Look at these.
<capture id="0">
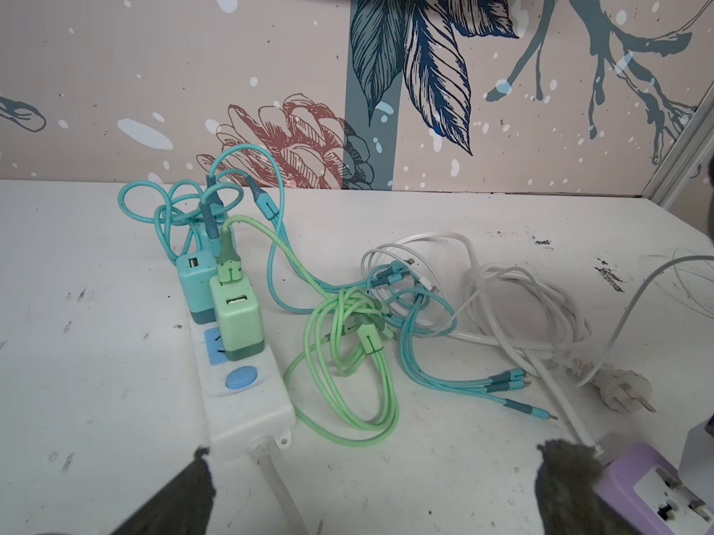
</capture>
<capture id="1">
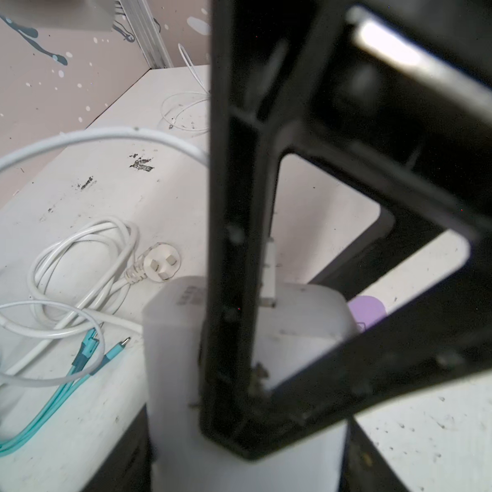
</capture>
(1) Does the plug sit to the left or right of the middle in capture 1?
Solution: left
